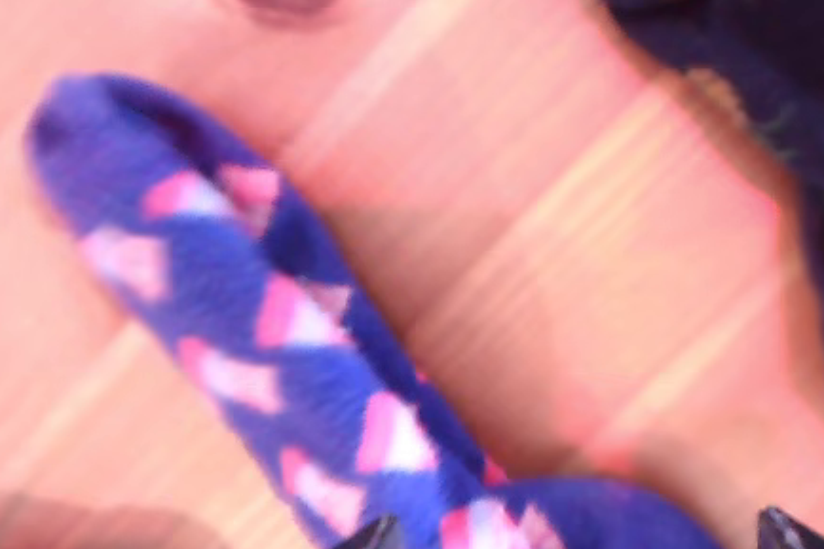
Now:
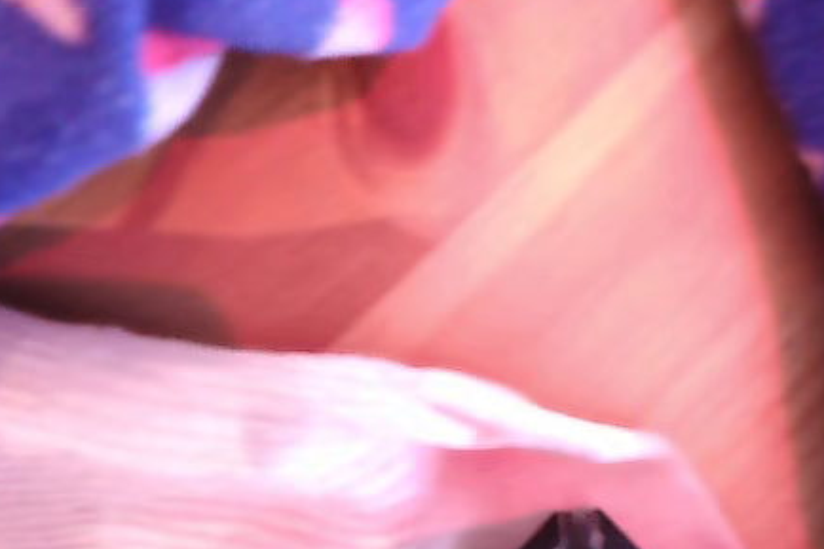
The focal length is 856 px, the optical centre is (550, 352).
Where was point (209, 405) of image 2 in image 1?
out of view
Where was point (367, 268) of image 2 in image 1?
out of view
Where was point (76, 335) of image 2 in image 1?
out of view
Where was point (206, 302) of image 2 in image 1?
out of view
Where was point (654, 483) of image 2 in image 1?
out of view
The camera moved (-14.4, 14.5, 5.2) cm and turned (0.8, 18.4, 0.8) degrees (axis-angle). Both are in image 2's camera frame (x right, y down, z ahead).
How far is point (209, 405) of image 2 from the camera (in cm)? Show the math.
In image 1: out of view, so can't triangulate
Depth ≈ 11.1 cm
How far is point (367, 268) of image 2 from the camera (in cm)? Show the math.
In image 1: out of view, so can't triangulate
Depth ≈ 12.4 cm
